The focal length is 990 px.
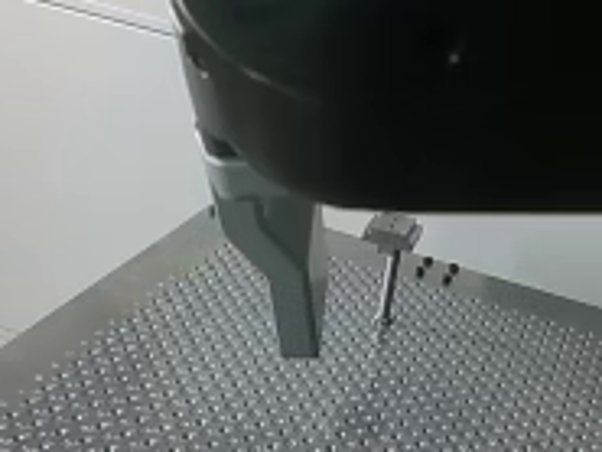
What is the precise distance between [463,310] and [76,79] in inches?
37.76

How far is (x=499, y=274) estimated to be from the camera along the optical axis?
1526mm

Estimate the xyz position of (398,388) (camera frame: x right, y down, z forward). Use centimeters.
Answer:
(8.3, 13.9, 83.5)

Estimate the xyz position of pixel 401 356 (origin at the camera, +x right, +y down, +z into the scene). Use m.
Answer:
(0.090, 0.117, 0.883)

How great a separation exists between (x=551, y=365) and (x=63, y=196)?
3.700 ft

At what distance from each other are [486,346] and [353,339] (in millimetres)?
128

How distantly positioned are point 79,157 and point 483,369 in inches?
41.69

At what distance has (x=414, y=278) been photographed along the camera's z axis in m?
1.023

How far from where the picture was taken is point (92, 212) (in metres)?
1.793

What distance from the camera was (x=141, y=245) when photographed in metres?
1.778

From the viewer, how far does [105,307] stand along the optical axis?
2.963ft

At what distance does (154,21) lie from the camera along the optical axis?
1.614 metres

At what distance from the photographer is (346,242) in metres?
1.084

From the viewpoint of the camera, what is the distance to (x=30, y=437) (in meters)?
0.731

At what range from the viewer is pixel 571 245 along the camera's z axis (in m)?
1.462

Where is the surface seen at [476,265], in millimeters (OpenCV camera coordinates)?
(276, 61, 1537)
